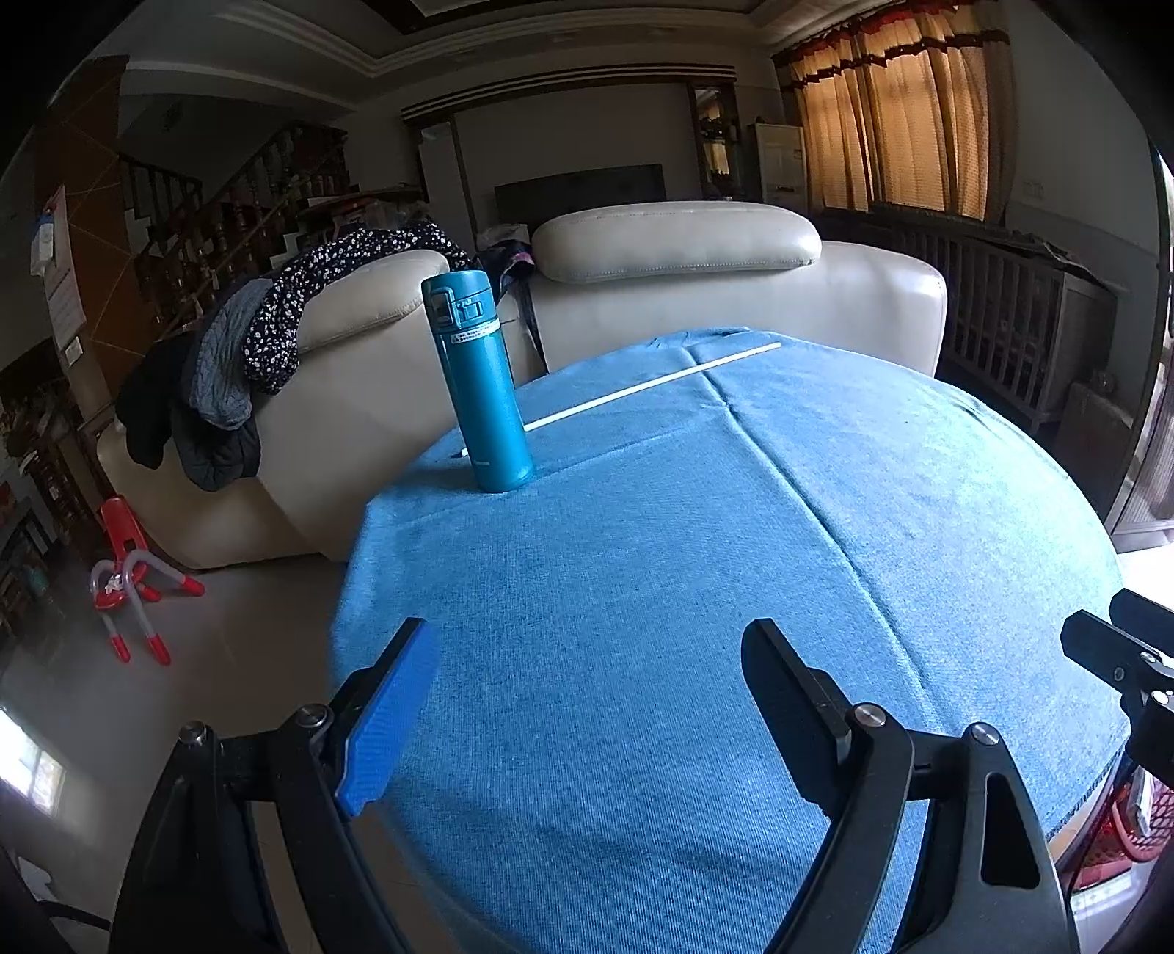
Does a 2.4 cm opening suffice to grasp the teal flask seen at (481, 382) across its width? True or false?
false
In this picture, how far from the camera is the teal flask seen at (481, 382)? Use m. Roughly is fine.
about 0.39 m
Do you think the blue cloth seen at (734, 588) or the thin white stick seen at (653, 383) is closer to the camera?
the blue cloth
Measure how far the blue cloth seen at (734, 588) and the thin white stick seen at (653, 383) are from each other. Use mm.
about 384 mm
